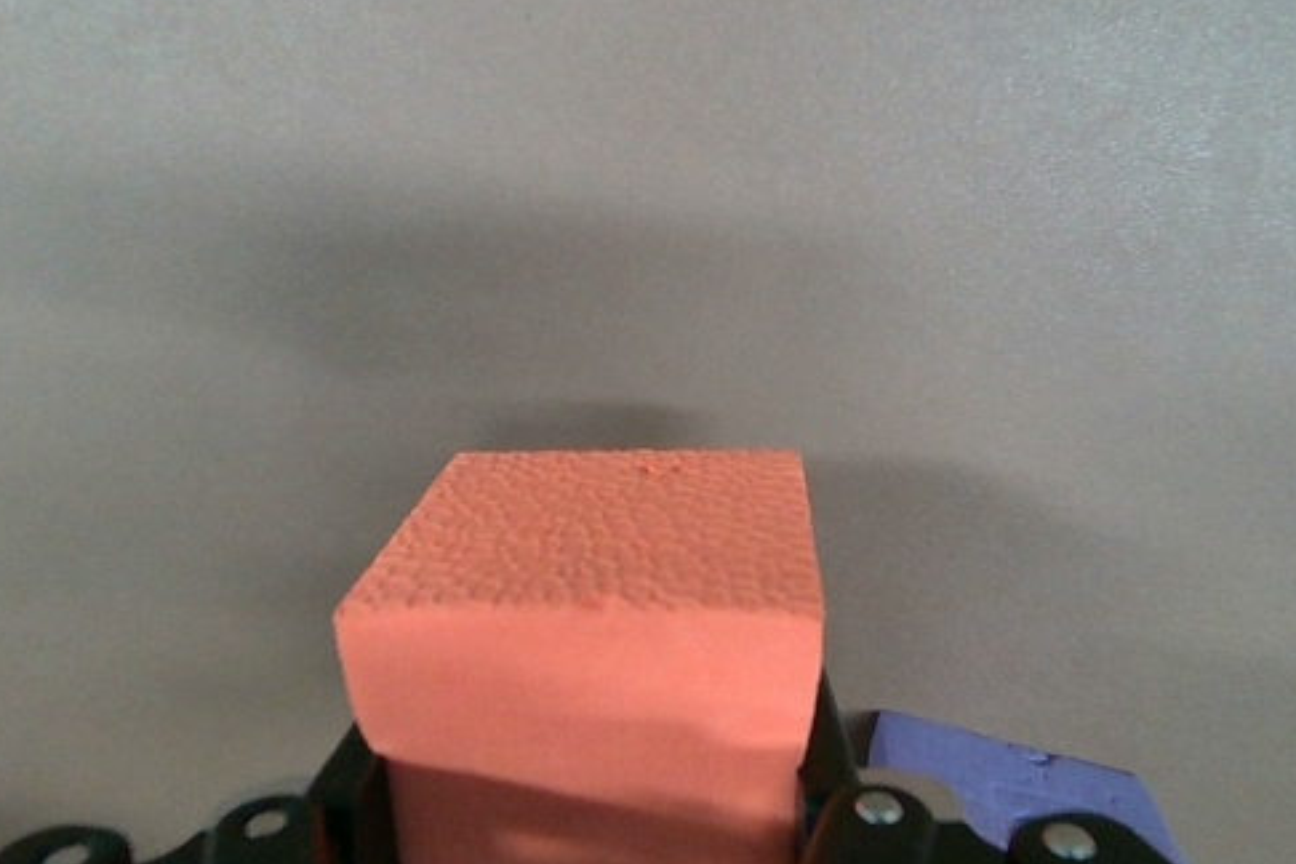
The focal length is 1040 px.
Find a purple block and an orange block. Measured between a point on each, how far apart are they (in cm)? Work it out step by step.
Purple block: at (1006, 785), depth ≈ 21.2 cm
Orange block: at (580, 638), depth ≈ 11.7 cm
Difference across the image ≈ 9.9 cm
Depth difference = 21.2 − 11.7 = 9.5 cm
Distance = √(difference across the image² + depth difference²) = √(9.9² + 9.5²) = 13.7 cm
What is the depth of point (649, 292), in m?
0.23
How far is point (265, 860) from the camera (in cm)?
10.6
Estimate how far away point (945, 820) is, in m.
0.13
